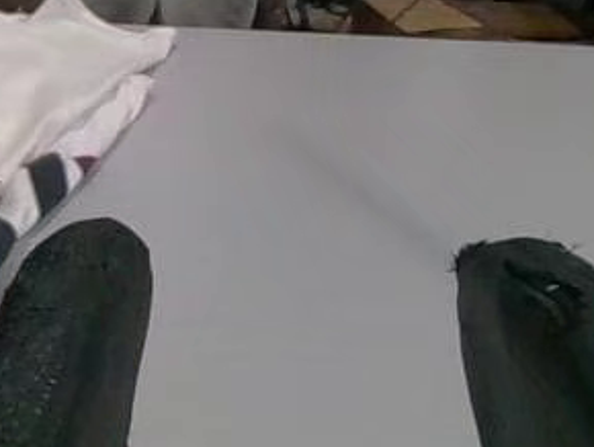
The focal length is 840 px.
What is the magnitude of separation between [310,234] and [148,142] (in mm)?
132

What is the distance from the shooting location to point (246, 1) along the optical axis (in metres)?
1.339

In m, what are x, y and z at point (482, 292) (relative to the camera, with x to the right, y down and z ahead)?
(0.021, 0.008, 0.098)

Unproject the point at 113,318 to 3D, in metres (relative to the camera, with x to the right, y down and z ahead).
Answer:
(-0.017, 0.009, 0.078)

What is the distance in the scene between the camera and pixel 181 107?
0.524 metres

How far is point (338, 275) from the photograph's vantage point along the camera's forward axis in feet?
1.169

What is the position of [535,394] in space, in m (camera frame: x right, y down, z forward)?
(0.023, 0.016, 0.082)

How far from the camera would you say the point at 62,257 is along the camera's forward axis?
8.4 cm

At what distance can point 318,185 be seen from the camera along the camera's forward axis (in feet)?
1.439

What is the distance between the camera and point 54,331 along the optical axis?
0.233ft

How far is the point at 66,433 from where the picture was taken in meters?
0.062

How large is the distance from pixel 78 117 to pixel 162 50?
180mm

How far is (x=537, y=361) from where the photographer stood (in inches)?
3.22

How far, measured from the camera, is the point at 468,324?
103 millimetres

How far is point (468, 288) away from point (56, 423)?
0.057 metres
